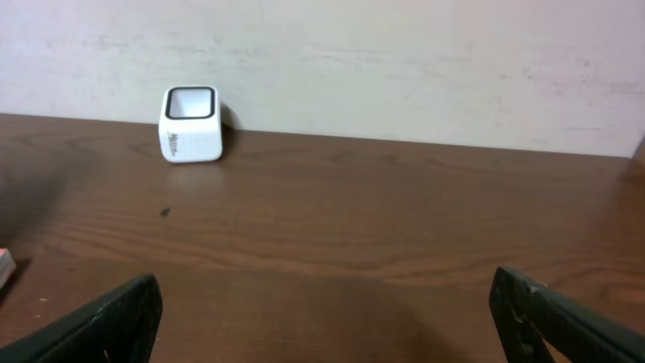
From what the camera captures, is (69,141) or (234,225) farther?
(69,141)

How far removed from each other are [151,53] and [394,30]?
0.41m

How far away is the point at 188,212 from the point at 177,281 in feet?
0.36

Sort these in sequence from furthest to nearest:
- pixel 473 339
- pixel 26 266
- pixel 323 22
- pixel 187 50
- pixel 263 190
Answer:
pixel 187 50, pixel 323 22, pixel 263 190, pixel 26 266, pixel 473 339

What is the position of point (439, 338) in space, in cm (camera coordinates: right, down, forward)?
(9.8, 12.9, 26.4)

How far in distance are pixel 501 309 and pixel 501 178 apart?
0.48 m

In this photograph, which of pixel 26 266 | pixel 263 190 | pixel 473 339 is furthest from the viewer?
pixel 263 190

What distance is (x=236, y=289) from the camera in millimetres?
298

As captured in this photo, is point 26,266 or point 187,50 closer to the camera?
point 26,266

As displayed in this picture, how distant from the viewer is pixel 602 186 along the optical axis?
0.50 m

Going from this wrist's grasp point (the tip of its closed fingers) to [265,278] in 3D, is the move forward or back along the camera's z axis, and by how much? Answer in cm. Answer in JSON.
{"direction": "forward", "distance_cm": 21.6}

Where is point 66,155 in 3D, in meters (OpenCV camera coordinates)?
(-0.395, -0.038, 0.505)

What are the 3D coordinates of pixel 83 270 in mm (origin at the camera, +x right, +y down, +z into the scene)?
(-226, 86, 309)

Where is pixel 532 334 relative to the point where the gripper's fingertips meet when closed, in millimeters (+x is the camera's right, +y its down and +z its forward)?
(49, 0, -21)

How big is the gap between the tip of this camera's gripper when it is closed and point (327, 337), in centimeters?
19.0

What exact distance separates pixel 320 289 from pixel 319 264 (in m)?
0.03

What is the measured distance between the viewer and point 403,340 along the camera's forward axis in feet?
0.86

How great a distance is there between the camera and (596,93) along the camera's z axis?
539 mm

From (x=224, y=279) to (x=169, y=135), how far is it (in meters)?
0.26

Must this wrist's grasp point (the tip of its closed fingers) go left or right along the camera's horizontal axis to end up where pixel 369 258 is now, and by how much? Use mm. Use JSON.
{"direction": "right", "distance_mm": 52}

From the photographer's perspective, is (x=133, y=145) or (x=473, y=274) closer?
(x=473, y=274)

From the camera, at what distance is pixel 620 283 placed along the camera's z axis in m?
0.33

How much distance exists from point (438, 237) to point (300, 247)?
0.520ft

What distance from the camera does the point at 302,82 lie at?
0.57 metres

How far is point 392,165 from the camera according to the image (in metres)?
0.52

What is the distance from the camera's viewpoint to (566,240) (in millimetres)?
380

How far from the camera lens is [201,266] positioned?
32.0cm
